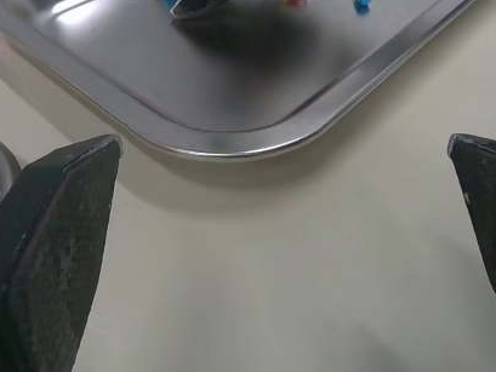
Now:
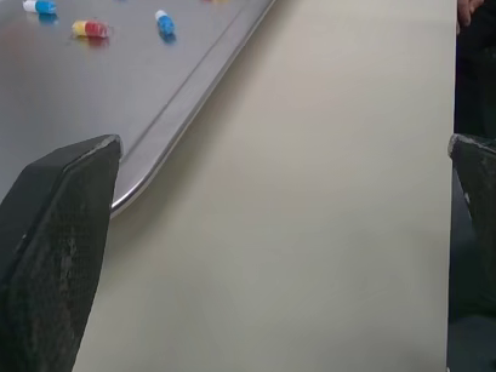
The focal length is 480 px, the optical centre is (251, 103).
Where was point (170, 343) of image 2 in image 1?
[305, 276]
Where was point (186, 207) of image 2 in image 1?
[344, 168]
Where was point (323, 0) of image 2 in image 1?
out of view
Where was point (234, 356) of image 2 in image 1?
[358, 309]
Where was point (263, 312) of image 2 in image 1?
[395, 282]
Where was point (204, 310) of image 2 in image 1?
[340, 261]
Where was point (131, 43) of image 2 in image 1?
[326, 7]
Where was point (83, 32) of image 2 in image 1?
out of view
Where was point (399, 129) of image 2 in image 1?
out of view
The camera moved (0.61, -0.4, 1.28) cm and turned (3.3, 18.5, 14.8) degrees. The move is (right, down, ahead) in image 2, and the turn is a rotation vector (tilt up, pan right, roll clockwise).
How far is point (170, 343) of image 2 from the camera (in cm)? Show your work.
In image 1: (305, 276)
Lens distortion: small
With the camera's turn undone = (305, 276) rotated by (-3.3, -18.5, -14.8) degrees = (197, 308)
Parallax in y = 308 - 343 = -35 px
Pixels from centre = 308 - 103 = 205 px
Depth = (focal length * move down - pixels from centre * move ahead) / parallax = (480 * (-0.4) - 205 * 1.28) / (-35) = (-192 - 262.4) / (-35) = -454.4 / (-35) = 13.0 cm
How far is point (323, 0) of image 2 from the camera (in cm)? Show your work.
In image 1: out of view, so can't triangulate
Depth by eye ~ 29.8 cm
